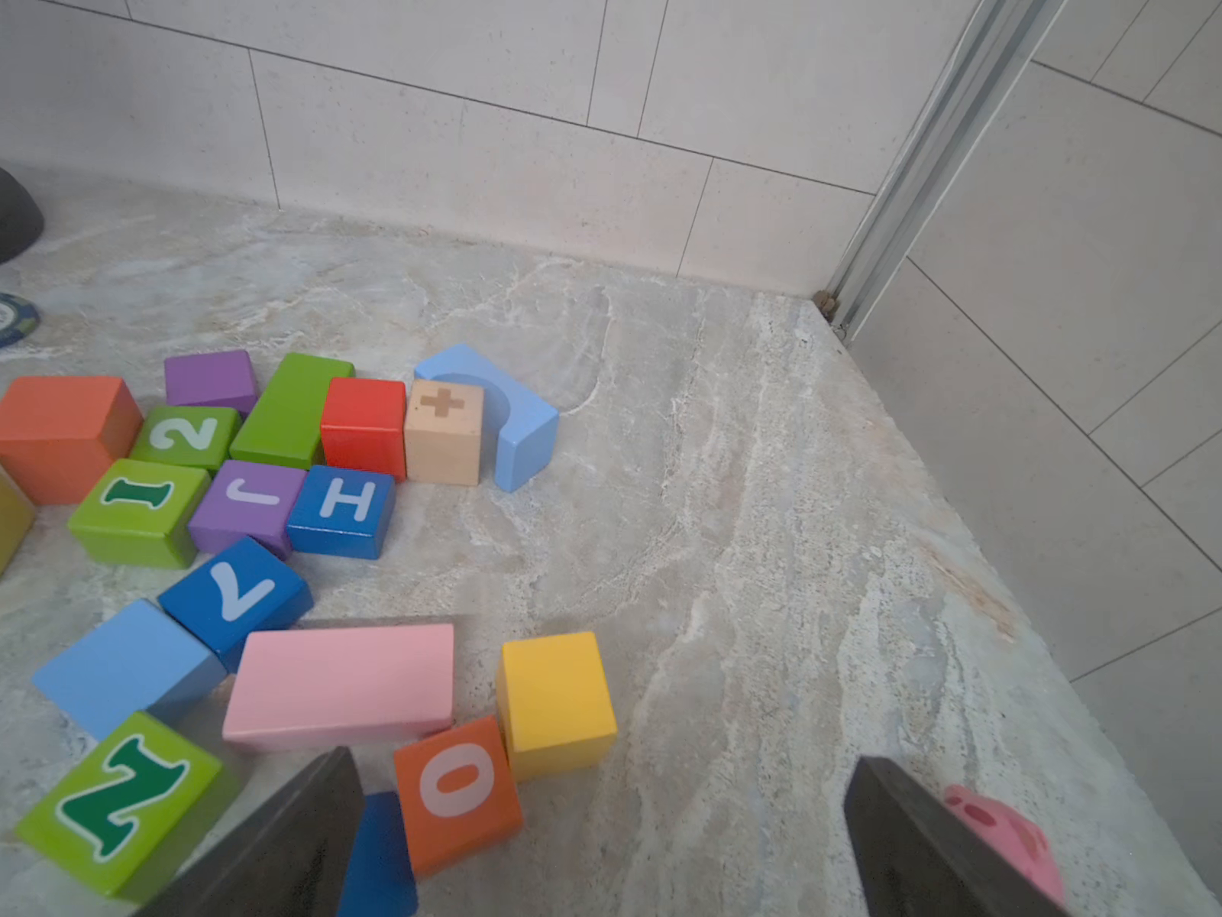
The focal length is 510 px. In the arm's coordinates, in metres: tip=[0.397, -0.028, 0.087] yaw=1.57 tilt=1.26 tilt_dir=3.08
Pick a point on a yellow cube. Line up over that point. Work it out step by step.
Yellow cube: pixel (557, 717)
Where the gripper would land: (547, 876)
Error right in the image ~ -0.004 m
Error up in the image ~ 0.029 m
Image right, in the arm's axes = (cos(yaw), sin(yaw)) = (cos(1.57), sin(1.57)) = (0.001, 1.000)
Image up, in the arm's axes = (-sin(yaw), cos(yaw)) = (-1.000, 0.001)
Move = error right * image right + error up * image up = -0.004 * (0.001, 1.000) + 0.029 * (-1.000, 0.001) = (-0.029, -0.004) m
Goal = tip + move = (0.397, -0.028) + (-0.029, -0.004) = (0.368, -0.032) m
Length of the move = sqrt((-0.029)**2 + (-0.004)**2) = 0.029 m
Lined up before moving (within 0.02 m)? 0.029 >= 0.02, so no
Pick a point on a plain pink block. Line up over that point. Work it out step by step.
Plain pink block: pixel (328, 685)
Where the gripper would land: (547, 876)
Error right in the image ~ -0.071 m
Error up in the image ~ 0.037 m
Image right, in the arm's axes = (cos(yaw), sin(yaw)) = (cos(1.57), sin(1.57)) = (0.001, 1.000)
Image up, in the arm's axes = (-sin(yaw), cos(yaw)) = (-1.000, 0.001)
Move = error right * image right + error up * image up = -0.071 * (0.001, 1.000) + 0.037 * (-1.000, 0.001) = (-0.037, -0.071) m
Goal = tip + move = (0.397, -0.028) + (-0.037, -0.071) = (0.360, -0.099) m
Length of the move = sqrt((-0.037)**2 + (-0.071)**2) = 0.080 m
Lined up before moving (within 0.02 m)? 0.080 >= 0.02, so no
